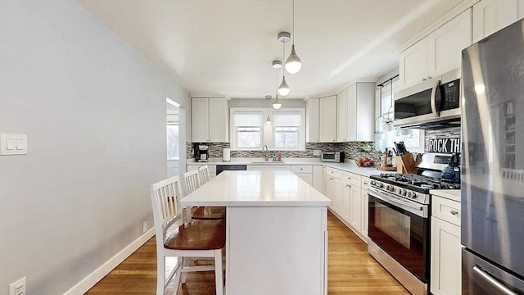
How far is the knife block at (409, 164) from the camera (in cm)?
286.5
